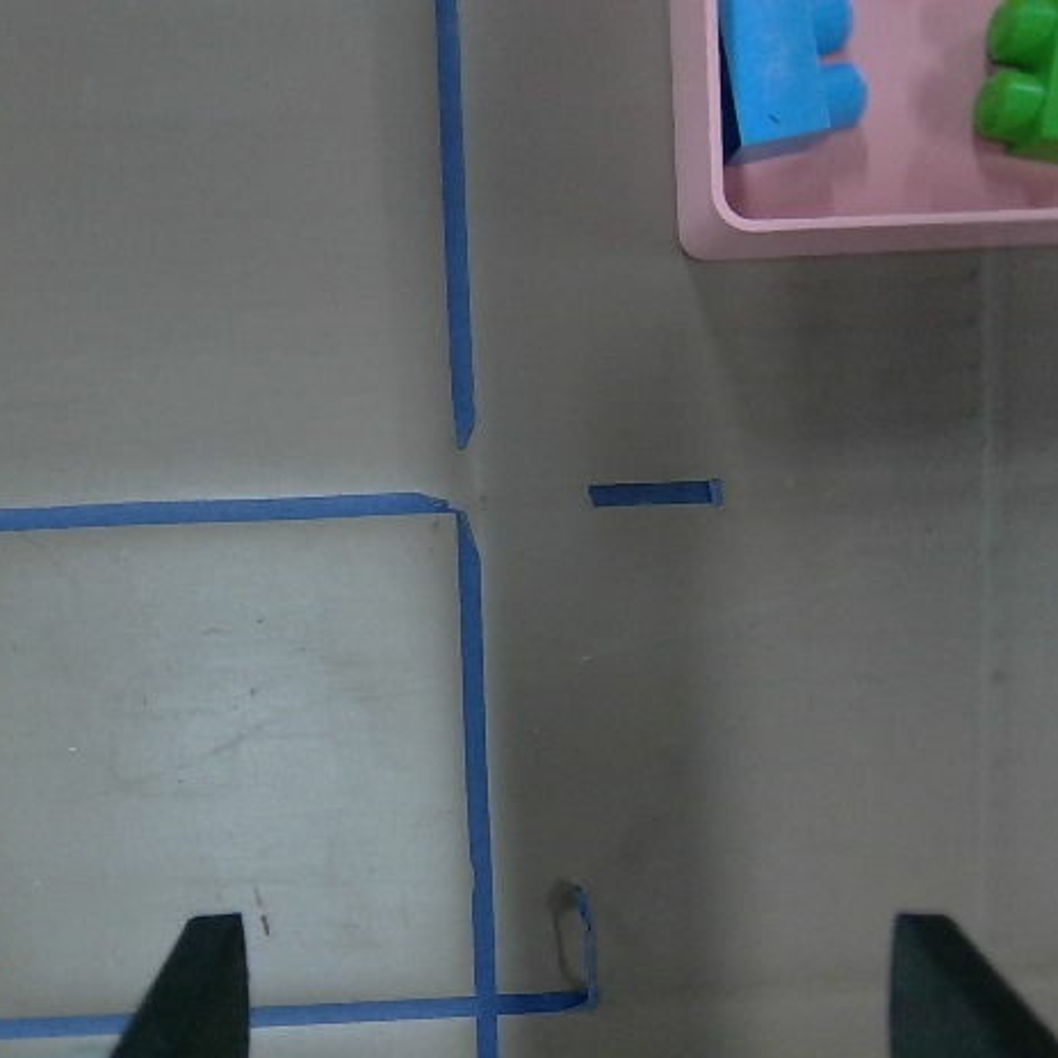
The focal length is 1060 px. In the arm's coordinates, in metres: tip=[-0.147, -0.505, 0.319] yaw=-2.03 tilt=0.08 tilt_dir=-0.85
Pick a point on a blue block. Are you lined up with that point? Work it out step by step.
Blue block: at (785, 96)
Where the gripper would land: (506, 648)
Error right in the picture ≈ 0.118 m
Error up in the picture ≈ 0.229 m
Picture right, in the arm's axes = (cos(yaw), sin(yaw)) = (cos(-2.03), sin(-2.03)) = (-0.443, -0.896)
Picture up, in the arm's axes = (-sin(yaw), cos(yaw)) = (0.896, -0.443)
Move = error right * picture right + error up * picture up = 0.118 * (-0.443, -0.896) + 0.229 * (0.896, -0.443) = (0.153, -0.207) m
Target = tip + move = (-0.147, -0.505) + (0.153, -0.207) = (0.006, -0.712) m
Distance to move = sqrt(0.153^2 + (-0.207)^2) = 0.257 m
Lined up (within 0.02 m)? 0.257 >= 0.02, so no
